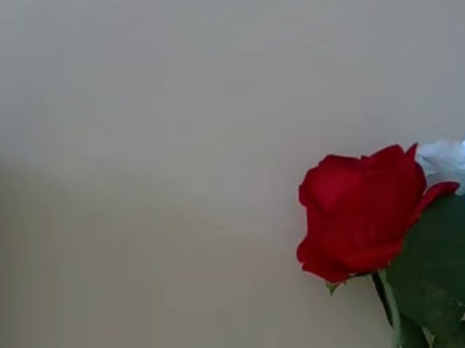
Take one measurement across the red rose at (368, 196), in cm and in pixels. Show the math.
Actual span ≈ 9.3 cm
Edge pixels: (303, 267), (414, 147)
Span in the image = √((414 - 303)² + (267 - 147)²) = 163 px
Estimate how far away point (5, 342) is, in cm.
32.5
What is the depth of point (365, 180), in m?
0.30
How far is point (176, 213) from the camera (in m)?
0.34
